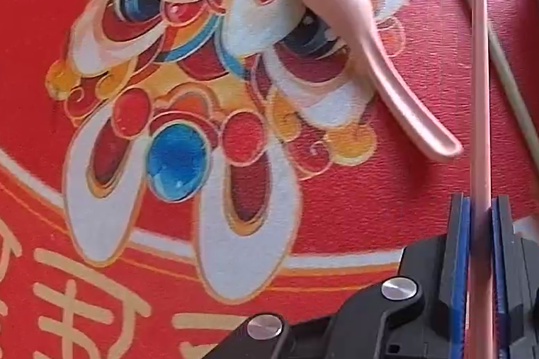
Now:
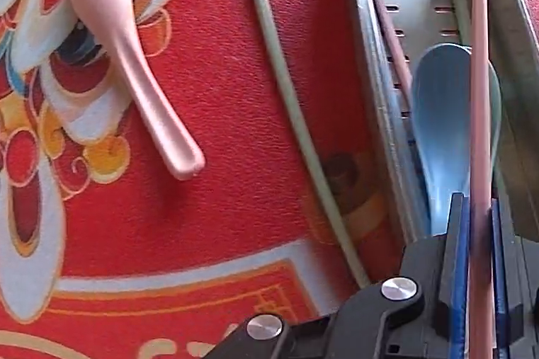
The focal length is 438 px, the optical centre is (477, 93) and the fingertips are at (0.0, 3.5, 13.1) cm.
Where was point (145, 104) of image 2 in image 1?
[395, 97]
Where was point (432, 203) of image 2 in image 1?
out of view
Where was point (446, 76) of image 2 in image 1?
out of view
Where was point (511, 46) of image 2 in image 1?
out of view
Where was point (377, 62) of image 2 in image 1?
out of view
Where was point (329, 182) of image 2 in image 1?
out of view
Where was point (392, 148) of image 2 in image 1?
out of view
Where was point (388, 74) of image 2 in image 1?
out of view
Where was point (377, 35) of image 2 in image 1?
out of view
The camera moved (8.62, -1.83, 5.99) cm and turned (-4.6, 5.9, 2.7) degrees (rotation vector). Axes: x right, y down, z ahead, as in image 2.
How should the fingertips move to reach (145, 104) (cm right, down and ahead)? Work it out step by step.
Same point in image 1: (395, 97)
Lens distortion: too large to triangulate
Depth ≈ 15.7 cm
Right of the camera ≈ -15.1 cm
Down from the camera ≈ 0.5 cm
Offset = (right, down, depth) - fingertips = (-15.1, 0.5, 15.7) - (0.0, 3.5, 13.1) = (-15.1, -3.0, 2.6) cm
Would the fingertips close on that exact spot? no
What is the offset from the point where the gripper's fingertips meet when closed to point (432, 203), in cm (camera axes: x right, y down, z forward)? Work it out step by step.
Same point in image 1: out of view, so can't triangulate
Depth ≈ 18.8 cm
Right of the camera = (x - centre x) * depth / focal length = (432 - 477) * 18.8 / 438 = -1.9 cm
Down from the camera = (y - centre y) * depth / focal length = (203 - 93) * 18.8 / 438 = 4.7 cm
Offset = (right, down, depth) - fingertips = (-1.9, 4.7, 18.8) - (0.0, 3.5, 13.1) = (-1.9, 1.2, 5.7) cm
Would the fingertips close on that exact spot? no
